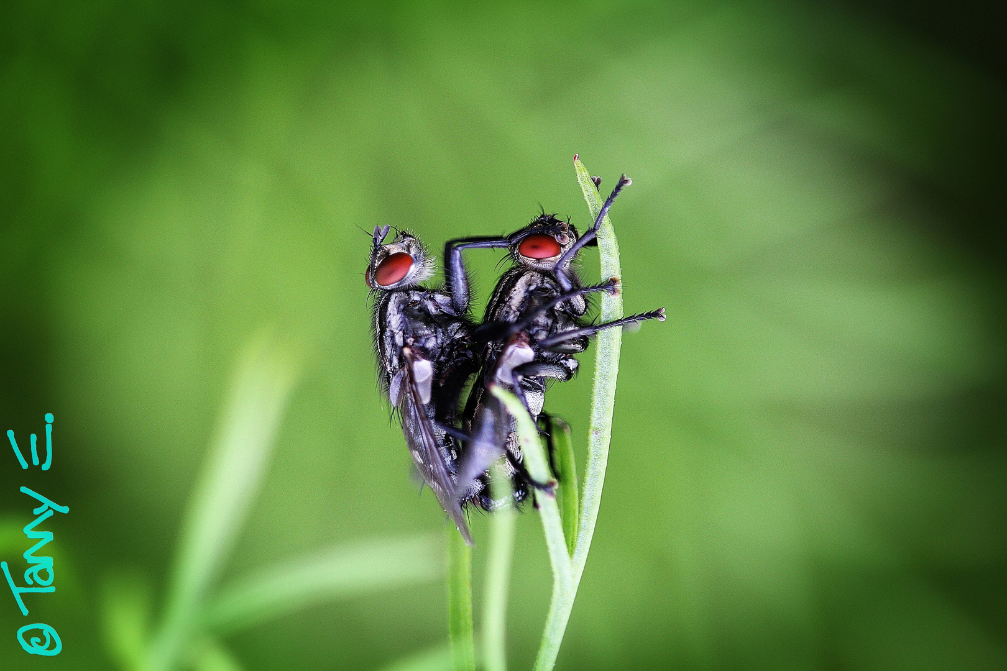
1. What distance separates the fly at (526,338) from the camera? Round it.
3 cm
